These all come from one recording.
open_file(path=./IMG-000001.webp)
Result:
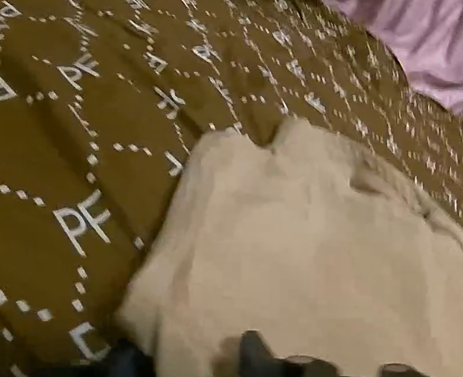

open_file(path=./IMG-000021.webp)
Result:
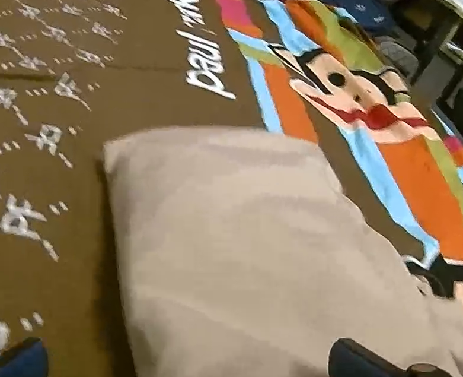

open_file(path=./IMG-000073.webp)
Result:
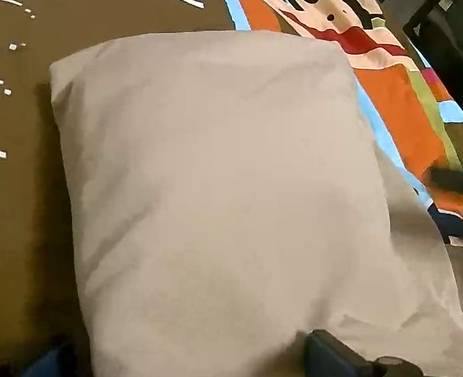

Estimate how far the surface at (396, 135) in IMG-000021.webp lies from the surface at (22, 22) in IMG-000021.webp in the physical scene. 606 mm
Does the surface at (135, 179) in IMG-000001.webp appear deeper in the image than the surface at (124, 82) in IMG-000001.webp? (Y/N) N
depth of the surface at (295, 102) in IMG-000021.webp 684 mm
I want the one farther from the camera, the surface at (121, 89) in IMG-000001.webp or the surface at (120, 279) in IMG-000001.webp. the surface at (121, 89) in IMG-000001.webp
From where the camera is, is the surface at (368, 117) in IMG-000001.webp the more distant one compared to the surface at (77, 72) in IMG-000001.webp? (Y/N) Y
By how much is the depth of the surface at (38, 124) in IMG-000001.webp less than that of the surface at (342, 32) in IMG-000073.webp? 472 mm
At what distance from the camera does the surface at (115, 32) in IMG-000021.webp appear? 584 mm
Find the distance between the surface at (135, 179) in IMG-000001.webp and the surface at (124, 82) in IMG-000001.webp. 103 mm
